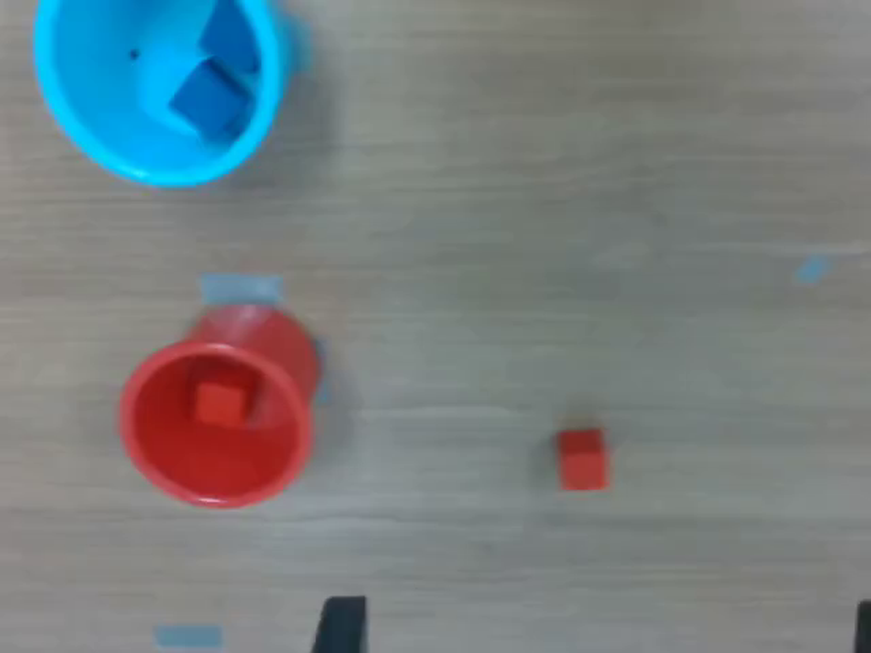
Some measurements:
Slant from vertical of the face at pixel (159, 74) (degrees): 78
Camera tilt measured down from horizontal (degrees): 65
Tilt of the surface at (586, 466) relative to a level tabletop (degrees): 2
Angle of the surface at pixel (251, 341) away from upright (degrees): 8
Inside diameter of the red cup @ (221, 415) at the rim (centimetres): 9
